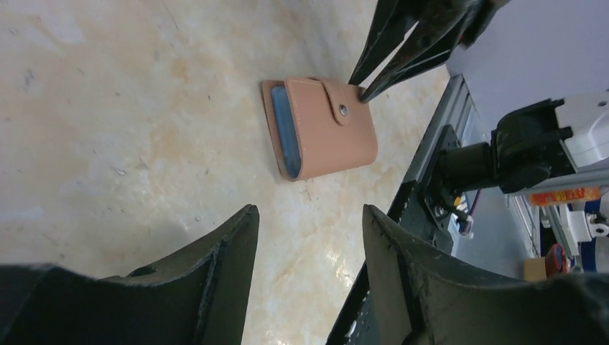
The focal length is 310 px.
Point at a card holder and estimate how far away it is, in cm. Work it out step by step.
Location: (318, 115)
Edges: (310, 78), (331, 172)
Size in pixels = sqrt((331 - 310)^2 + (172 - 78)^2) = 96 px
Physical size: about 7.2 cm
Depth = focal length * physical size / size in pixels = 310 * 7.2 / 96 = 23.2 cm
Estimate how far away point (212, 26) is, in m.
0.21
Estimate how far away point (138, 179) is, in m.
0.16
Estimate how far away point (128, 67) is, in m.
0.16
